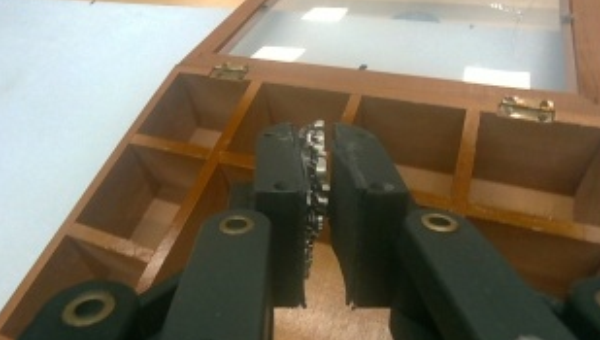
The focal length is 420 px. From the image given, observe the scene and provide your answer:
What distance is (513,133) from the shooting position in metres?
0.225

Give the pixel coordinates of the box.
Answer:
(542, 158)

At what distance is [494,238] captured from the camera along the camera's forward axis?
0.640ft

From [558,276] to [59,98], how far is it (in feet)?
1.292

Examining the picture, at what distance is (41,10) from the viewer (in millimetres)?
471

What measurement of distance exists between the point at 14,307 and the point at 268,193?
187mm

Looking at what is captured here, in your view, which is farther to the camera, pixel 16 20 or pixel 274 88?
pixel 16 20

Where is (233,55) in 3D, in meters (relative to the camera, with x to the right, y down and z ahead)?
(-0.046, -0.080, 0.290)

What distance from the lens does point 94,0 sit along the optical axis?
0.500 metres

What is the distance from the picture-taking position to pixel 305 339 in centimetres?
21.6

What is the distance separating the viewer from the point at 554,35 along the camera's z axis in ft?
0.973

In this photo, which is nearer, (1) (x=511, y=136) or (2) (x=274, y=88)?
(1) (x=511, y=136)

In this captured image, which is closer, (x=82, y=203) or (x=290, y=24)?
(x=82, y=203)

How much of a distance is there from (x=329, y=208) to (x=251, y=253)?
37 millimetres

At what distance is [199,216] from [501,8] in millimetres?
282

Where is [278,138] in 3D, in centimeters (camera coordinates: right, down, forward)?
(-0.5, -0.8, 10.3)

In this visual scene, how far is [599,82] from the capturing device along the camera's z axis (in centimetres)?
23.0

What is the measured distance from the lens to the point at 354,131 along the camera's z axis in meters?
0.107
